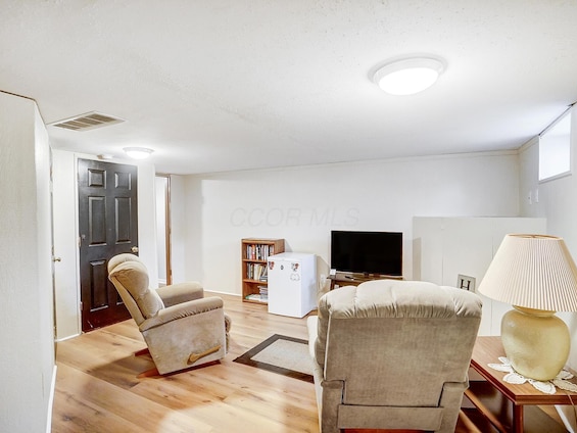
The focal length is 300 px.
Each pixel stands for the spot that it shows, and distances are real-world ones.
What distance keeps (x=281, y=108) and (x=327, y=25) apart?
96 cm

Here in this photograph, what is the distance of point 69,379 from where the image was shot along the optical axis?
2.61 meters

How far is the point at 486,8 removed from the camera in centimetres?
103

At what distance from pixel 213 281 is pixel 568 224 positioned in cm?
493

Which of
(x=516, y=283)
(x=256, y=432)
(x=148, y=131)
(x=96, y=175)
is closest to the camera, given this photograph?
(x=516, y=283)

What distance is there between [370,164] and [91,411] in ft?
13.0

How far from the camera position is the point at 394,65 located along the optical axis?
4.57 ft

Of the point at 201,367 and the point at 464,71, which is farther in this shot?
the point at 201,367

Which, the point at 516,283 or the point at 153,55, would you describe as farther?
the point at 516,283

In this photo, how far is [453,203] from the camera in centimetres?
377

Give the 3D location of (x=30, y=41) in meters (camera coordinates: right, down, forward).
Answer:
(-1.05, -0.71, 1.24)

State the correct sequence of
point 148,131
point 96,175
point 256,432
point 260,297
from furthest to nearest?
1. point 260,297
2. point 96,175
3. point 148,131
4. point 256,432

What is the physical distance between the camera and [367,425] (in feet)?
5.37

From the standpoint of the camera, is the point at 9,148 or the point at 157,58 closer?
the point at 157,58

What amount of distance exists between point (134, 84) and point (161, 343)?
206cm

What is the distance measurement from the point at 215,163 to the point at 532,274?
12.6 feet

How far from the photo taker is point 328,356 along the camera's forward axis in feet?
4.95

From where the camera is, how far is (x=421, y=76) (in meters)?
1.44

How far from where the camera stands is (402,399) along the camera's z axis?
158 centimetres

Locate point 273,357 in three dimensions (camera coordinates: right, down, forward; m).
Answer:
(-0.15, 1.41, 2.98)

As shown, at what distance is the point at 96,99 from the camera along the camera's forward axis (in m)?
1.89

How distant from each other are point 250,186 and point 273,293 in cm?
187

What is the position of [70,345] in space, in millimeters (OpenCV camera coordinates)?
(-2350, 1397, 3277)
